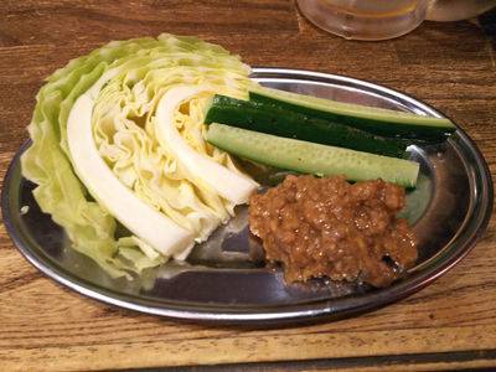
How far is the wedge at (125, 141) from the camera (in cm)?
17.3
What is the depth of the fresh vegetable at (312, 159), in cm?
19.1
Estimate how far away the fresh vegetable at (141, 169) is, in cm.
17.3
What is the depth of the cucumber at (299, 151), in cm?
19.1
